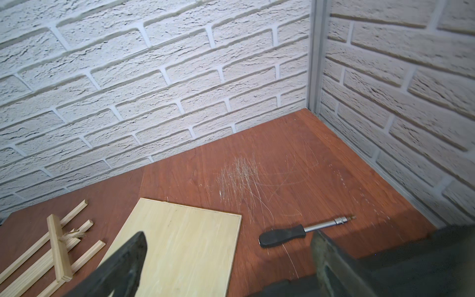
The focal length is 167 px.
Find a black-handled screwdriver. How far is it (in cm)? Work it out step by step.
Position in the image: (282, 235)
Edge pixels: (258, 241), (349, 220)
Size in pixels = sqrt((349 - 258)**2 + (241 - 220)**2) = 93 px
Physical size ~ 17.1 cm
Distance = focal length * physical size / size in pixels = 167 * 17.1 / 93 = 30.7 cm
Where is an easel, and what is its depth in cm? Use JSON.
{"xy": [58, 246], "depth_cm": 40.0}
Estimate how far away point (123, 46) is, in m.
0.374
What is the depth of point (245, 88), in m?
0.496
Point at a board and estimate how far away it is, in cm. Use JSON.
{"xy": [179, 244], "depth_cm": 35.9}
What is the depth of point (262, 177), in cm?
42.7
